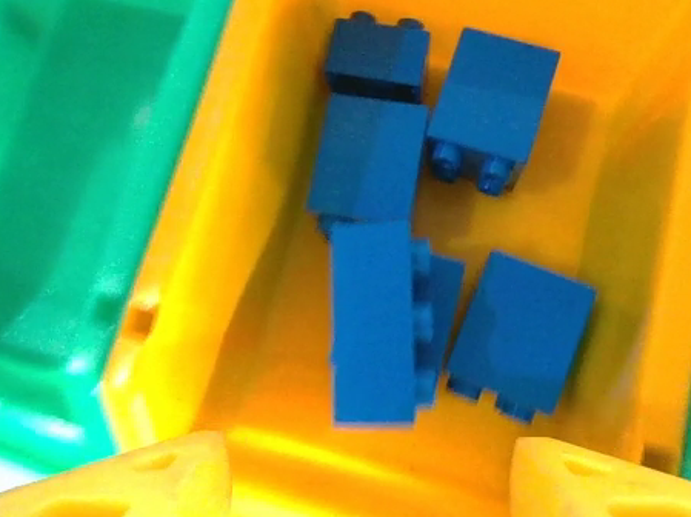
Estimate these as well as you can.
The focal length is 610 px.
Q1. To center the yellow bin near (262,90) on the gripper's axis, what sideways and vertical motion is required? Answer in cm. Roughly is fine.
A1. left by 3; up by 4

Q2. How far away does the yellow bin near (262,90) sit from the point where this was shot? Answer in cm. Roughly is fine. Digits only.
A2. 16

